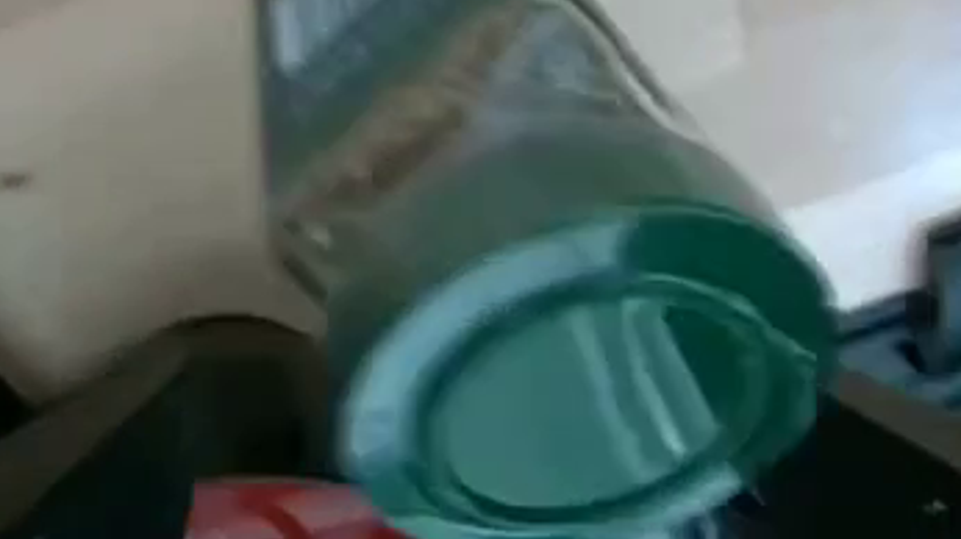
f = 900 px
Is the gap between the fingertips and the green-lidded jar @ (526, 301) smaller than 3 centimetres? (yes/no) no
